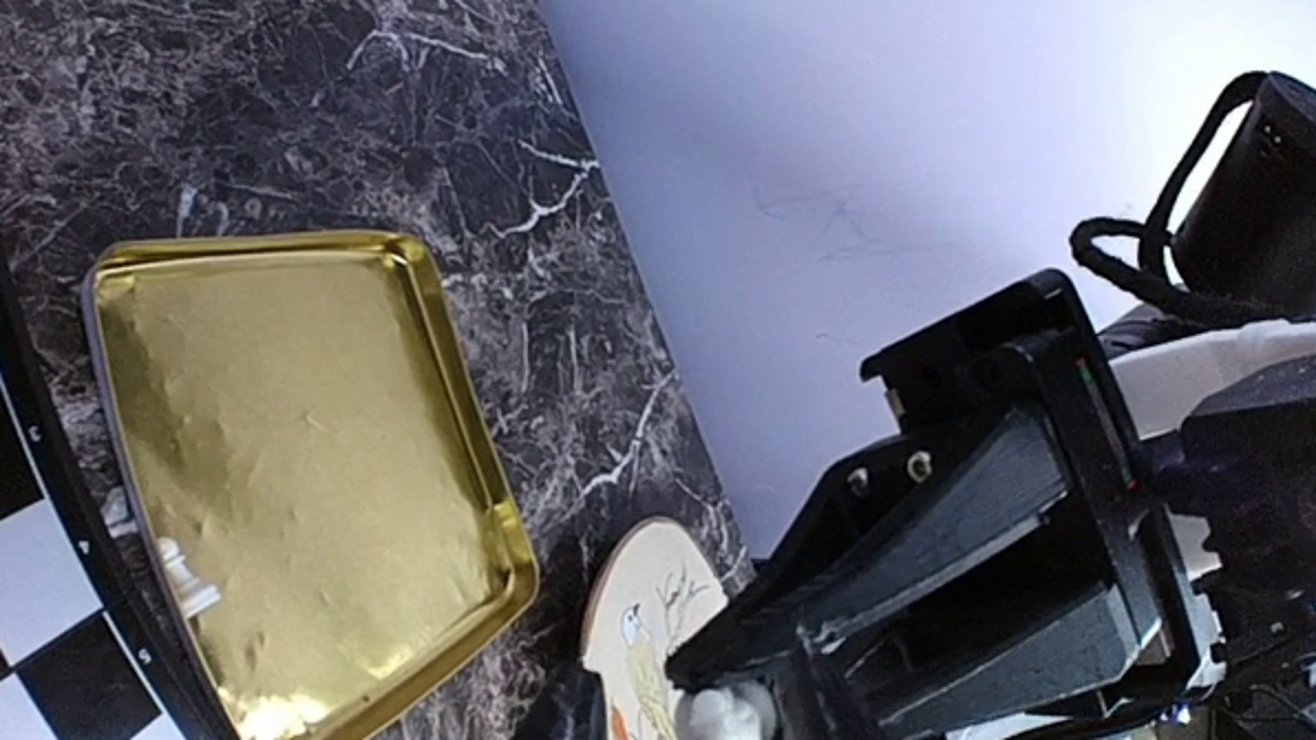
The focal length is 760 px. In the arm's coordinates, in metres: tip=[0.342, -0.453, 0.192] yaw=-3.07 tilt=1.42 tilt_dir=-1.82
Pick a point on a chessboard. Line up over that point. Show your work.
Chessboard: pixel (102, 727)
Going straight down, the gripper lands at: (137, 695)
Error right in the picture ~ -0.007 m
Error up in the picture ~ -0.013 m
Picture right, in the arm's axes = (cos(yaw), sin(yaw)) = (cos(-3.07), sin(-3.07)) = (-0.997, -0.072)
Picture up, in the arm's axes = (-sin(yaw), cos(yaw)) = (0.072, -0.997)
Move = error right * picture right + error up * picture up = -0.007 * (-0.997, -0.072) + (-0.013) * (0.072, -0.997) = (0.006, 0.013) m
Goal = tip + move = (0.342, -0.453) + (0.006, 0.013) = (0.348, -0.440) m
Distance to move = sqrt(0.006**2 + 0.013**2) = 0.014 m
Lined up before the move (within 0.02 m)? 0.014 < 0.02, so yes
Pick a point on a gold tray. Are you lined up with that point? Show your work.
Gold tray: pixel (296, 427)
Going straight down, the gripper lands at: (137, 695)
Error right in the picture ~ 0.031 m
Error up in the picture ~ 0.114 m
Picture right, in the arm's axes = (cos(yaw), sin(yaw)) = (cos(-3.07), sin(-3.07)) = (-0.997, -0.072)
Picture up, in the arm's axes = (-sin(yaw), cos(yaw)) = (0.072, -0.997)
Move = error right * picture right + error up * picture up = 0.031 * (-0.997, -0.072) + 0.114 * (0.072, -0.997) = (-0.023, -0.116) m
Goal = tip + move = (0.342, -0.453) + (-0.023, -0.116) = (0.319, -0.569) m
Distance to move = sqrt((-0.023)**2 + (-0.116)**2) = 0.118 m
Lined up (within 0.02 m)? 0.118 >= 0.02, so no
